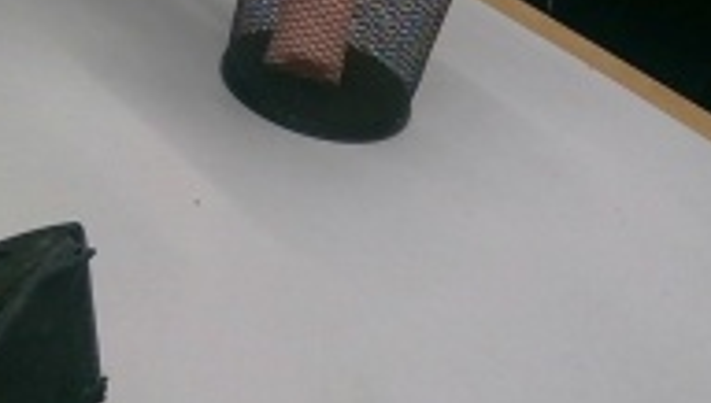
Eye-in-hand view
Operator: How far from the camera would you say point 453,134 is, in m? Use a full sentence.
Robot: The z-distance from the camera to point 453,134 is 0.351 meters.
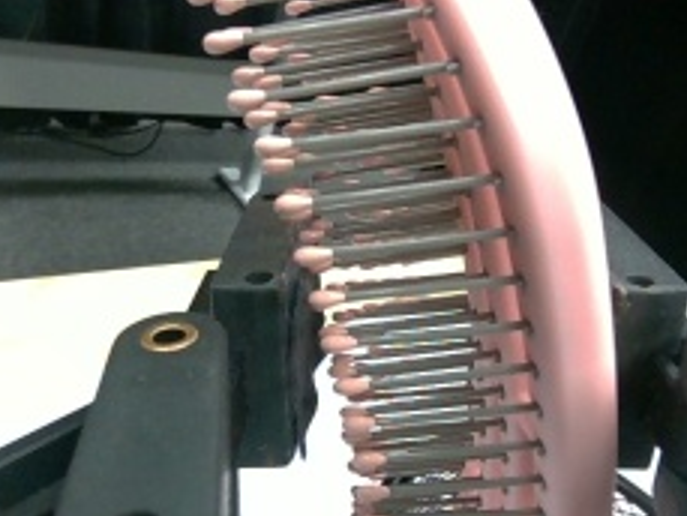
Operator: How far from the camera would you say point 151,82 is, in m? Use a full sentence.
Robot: The z-distance from the camera to point 151,82 is 1.677 meters.
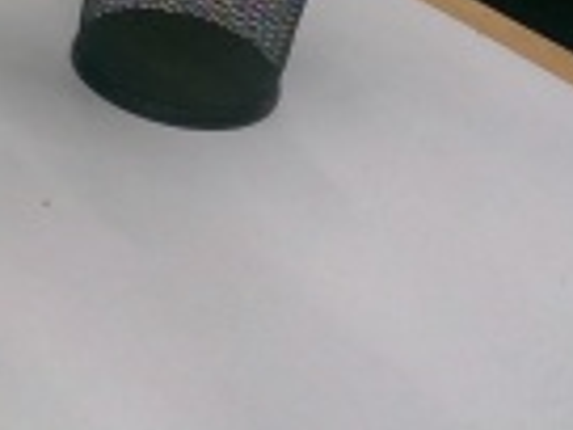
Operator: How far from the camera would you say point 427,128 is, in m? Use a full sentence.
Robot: The z-distance from the camera to point 427,128 is 0.380 meters.
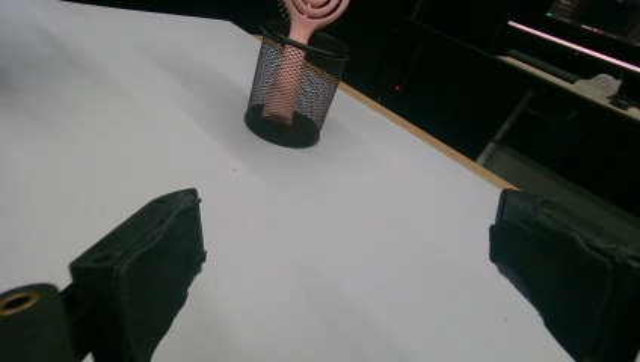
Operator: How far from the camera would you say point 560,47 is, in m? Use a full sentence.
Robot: The z-distance from the camera to point 560,47 is 1.346 meters.
